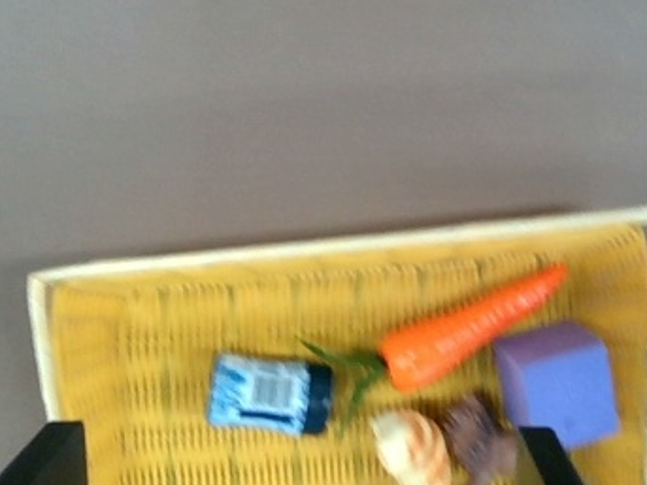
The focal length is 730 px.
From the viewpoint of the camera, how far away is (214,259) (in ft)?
1.378

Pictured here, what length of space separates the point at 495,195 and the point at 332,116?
0.409 ft

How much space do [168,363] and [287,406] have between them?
92 millimetres

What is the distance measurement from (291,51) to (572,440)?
1.017ft

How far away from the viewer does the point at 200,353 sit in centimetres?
50.7

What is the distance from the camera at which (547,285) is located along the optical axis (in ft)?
1.606

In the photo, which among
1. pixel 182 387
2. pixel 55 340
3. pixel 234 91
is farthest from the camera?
pixel 182 387

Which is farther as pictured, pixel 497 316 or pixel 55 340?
pixel 497 316

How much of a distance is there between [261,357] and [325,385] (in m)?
0.054

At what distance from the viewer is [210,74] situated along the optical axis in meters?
0.470

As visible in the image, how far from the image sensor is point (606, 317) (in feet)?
1.632

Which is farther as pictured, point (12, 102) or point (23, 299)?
point (23, 299)

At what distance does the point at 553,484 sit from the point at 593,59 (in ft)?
1.373

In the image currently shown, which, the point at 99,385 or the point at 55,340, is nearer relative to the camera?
the point at 55,340

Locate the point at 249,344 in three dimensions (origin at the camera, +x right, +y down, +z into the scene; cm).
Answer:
(-4.9, 6.8, 50.6)

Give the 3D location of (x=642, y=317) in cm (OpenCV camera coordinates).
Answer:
(20.5, 4.8, 46.6)

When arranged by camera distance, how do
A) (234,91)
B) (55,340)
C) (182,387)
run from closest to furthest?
1. (55,340)
2. (234,91)
3. (182,387)

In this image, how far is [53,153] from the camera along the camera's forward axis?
0.477 meters

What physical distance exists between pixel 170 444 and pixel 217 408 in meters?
0.075

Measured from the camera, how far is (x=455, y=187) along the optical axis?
1.628ft

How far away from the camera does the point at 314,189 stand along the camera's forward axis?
0.491 metres

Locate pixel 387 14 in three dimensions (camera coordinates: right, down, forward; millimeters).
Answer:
(42, -150, 467)

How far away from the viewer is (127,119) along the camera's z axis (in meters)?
0.474
